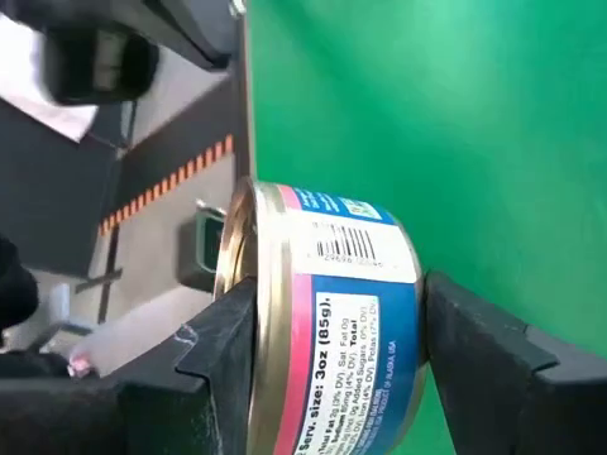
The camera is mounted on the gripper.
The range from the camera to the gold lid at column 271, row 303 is 8.4 cm.
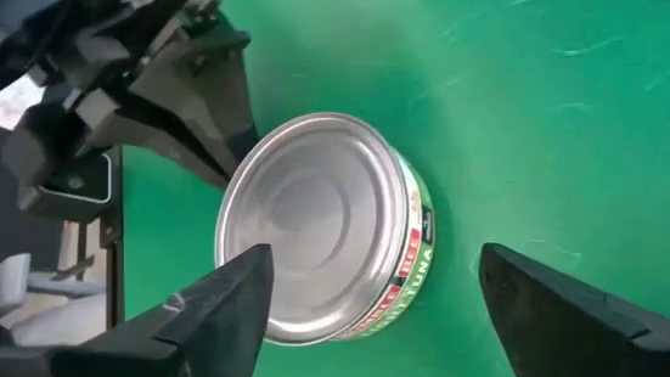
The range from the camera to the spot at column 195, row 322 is 6.4 cm.
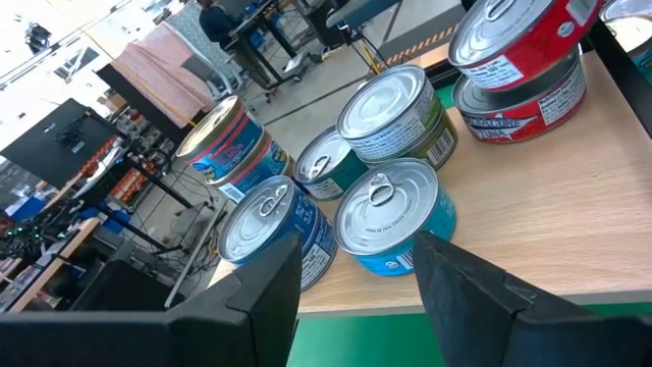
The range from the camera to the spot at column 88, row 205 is 266.9 cm.
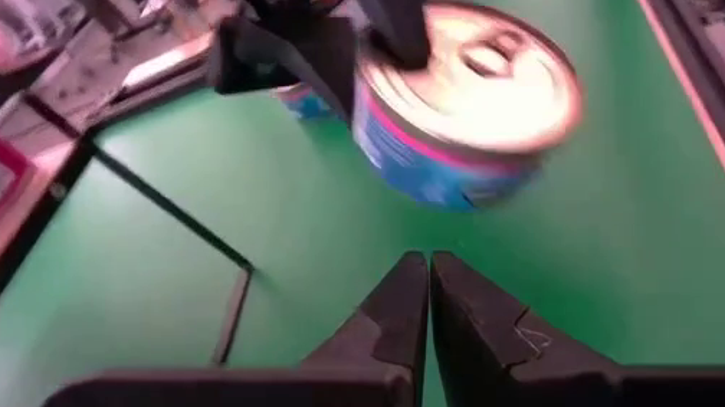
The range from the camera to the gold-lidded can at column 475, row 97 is 16.1 cm.
